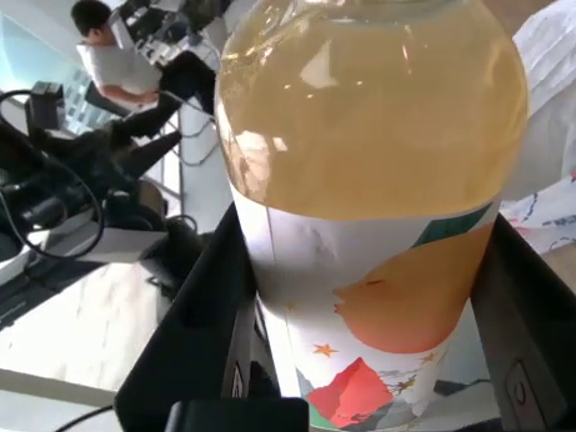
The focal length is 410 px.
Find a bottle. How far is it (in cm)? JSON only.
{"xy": [374, 88], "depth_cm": 6.9}
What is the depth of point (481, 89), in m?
0.071
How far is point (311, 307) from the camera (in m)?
0.095
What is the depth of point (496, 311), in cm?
9.2
